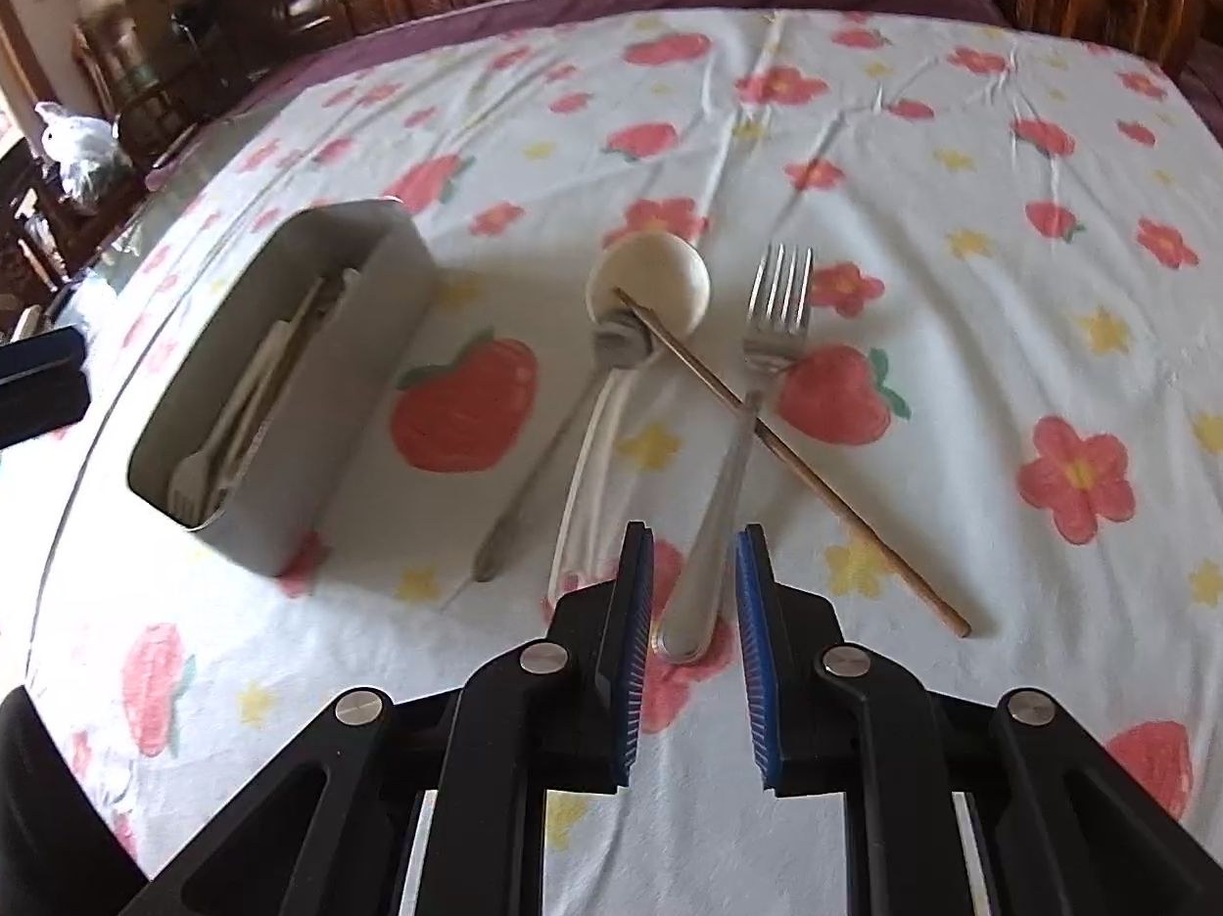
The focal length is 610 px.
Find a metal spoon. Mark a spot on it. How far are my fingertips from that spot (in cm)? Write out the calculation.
Where the fingertips would meet: pixel (699, 562), depth ≈ 12.9 cm
Metal spoon: pixel (624, 343), depth ≈ 26.3 cm
Ahead = object depth - fingertip depth = 26.3 - 12.9 = 13.4 cm
Right of the fingertips ≈ -3.2 cm
Down from the fingertips ≈ -6.0 cm
Straight-line distance = √(ahead² + right² + down²) = √(13.4² + (-3.2)² + (-6.0)²) = 15.0 cm
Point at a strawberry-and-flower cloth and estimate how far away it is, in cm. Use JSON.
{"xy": [1069, 378], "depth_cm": 22.8}
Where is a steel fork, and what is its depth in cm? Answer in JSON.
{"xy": [781, 290], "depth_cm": 27.8}
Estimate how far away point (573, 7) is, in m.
0.920
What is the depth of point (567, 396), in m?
0.262
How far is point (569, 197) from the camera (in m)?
0.352
